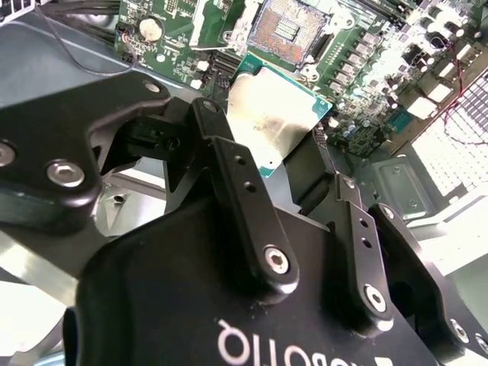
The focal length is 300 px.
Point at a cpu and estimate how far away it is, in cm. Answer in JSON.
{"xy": [274, 114], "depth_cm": 15.2}
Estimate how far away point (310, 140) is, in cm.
15.2
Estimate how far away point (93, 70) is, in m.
0.27
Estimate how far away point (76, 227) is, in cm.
6.7
